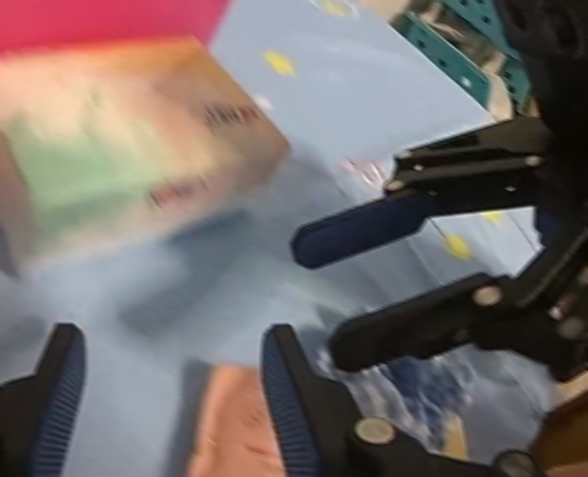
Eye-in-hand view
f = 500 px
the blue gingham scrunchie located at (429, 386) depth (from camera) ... 24.3 centimeters.
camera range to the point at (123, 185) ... 17.4 centimeters.
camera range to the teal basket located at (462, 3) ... 81.4 centimeters.
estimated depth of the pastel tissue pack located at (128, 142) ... 18.3 centimeters.
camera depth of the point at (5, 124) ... 16.0 centimeters.
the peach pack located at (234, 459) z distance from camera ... 17.7 centimeters.
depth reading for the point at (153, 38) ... 24.0 centimeters.
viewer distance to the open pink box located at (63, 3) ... 17.8 centimeters.
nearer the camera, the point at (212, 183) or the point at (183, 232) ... The point at (212, 183).
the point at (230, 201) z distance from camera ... 23.4 centimeters.
